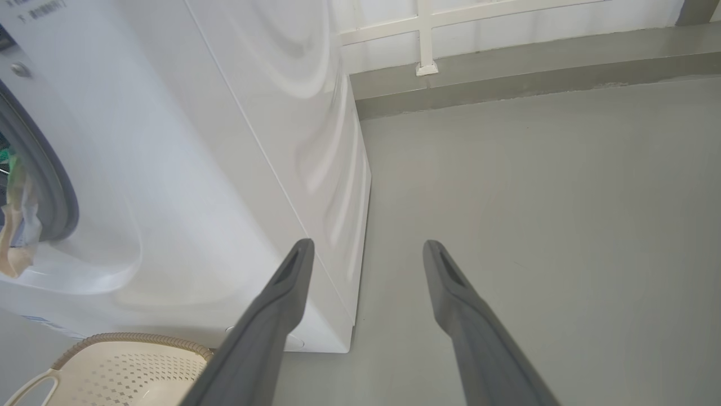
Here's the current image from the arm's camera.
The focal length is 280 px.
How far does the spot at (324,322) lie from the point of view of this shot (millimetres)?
About 262 mm
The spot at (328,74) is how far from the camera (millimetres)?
About 310 mm
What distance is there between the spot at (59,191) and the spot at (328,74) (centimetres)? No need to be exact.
About 25 cm
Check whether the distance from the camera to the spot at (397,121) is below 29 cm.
No
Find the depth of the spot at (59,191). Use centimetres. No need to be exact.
About 18 cm
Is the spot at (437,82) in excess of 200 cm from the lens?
No
